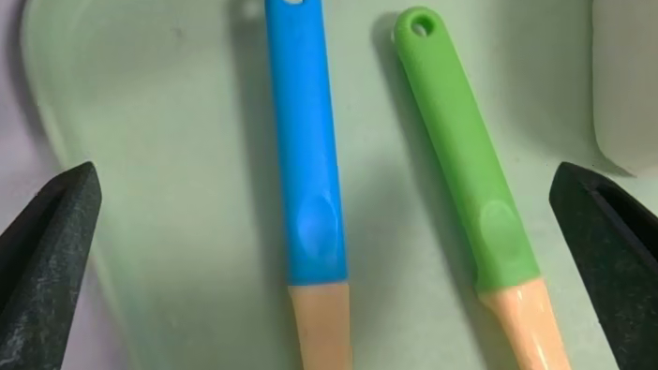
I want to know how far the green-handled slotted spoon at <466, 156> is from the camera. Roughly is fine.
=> 164 millimetres
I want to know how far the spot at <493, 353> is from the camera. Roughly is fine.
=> 168 millimetres
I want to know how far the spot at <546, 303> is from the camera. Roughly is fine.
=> 165 millimetres
